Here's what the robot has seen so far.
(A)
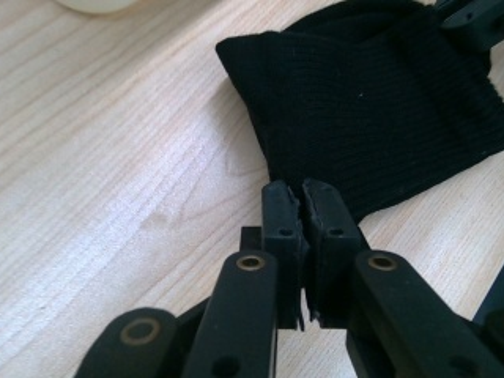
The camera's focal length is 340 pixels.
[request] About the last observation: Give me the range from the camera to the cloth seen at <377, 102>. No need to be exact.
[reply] The distance between the lens and the cloth seen at <377, 102> is 15 cm.
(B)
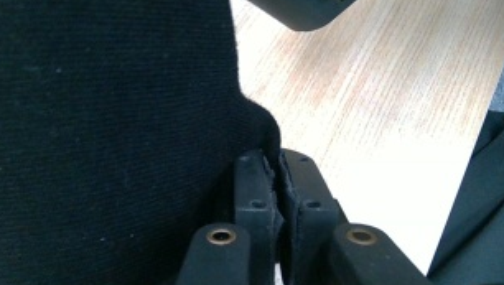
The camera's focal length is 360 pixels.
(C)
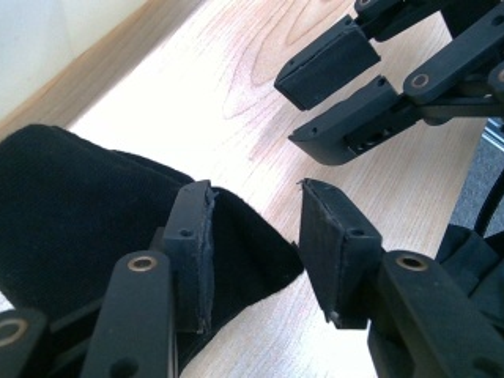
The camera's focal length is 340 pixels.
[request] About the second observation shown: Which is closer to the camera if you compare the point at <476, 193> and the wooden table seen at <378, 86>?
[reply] When the point at <476, 193> and the wooden table seen at <378, 86> are compared by distance to the camera, the closer is the wooden table seen at <378, 86>.
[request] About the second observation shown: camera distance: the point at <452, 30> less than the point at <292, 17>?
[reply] nope
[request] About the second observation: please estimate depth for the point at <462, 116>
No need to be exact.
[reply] Looking through the camera, the point at <462, 116> is about 15 cm away.
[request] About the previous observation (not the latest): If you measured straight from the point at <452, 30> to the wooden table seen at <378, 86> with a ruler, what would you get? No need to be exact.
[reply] Straight-line distance, the point at <452, 30> to the wooden table seen at <378, 86>: 5 cm.
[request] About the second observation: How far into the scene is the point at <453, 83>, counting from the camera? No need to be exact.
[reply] The point at <453, 83> is at a depth of 15 cm.
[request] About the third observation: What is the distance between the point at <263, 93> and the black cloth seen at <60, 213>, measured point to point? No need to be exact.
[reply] The actual distance between the point at <263, 93> and the black cloth seen at <60, 213> is close to 12 cm.
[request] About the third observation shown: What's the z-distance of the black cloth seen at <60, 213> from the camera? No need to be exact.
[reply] Seen from the camera, the black cloth seen at <60, 213> lies at a depth of 13 cm.
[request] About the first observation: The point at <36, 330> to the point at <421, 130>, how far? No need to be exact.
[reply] The Euclidean distance from the point at <36, 330> to the point at <421, 130> measures 18 cm.
